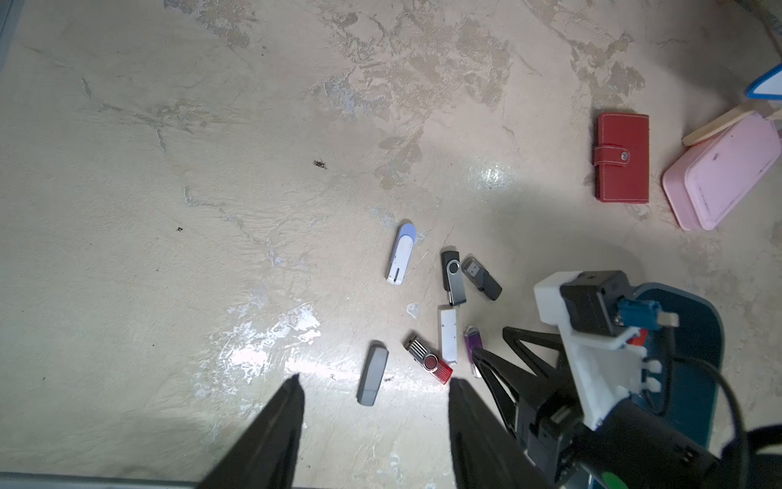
How far must the arm move sideways so the gripper is aligned with the small grey flash drive at (378, 353) (mm)? left by 4
For this frame, decide whether the end effector is aligned with the whitish usb flash drive at (405, 238) to within 30mm. No.
Quick check: fingertips to the whitish usb flash drive at (405, 238), along the approach axis, how far (mm)? 186
Forward distance along the approach axis, fingertips to the small grey flash drive at (378, 353) (mm)? 132
